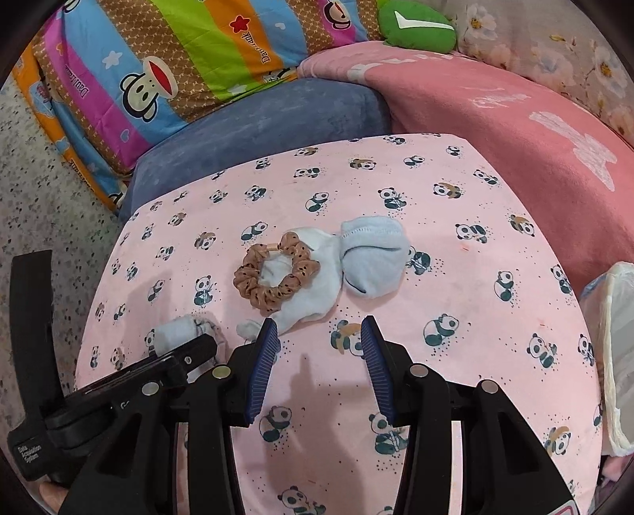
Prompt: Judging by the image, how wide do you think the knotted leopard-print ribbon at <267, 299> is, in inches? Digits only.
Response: 2.7

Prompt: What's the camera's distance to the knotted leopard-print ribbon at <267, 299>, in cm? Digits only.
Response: 18.9

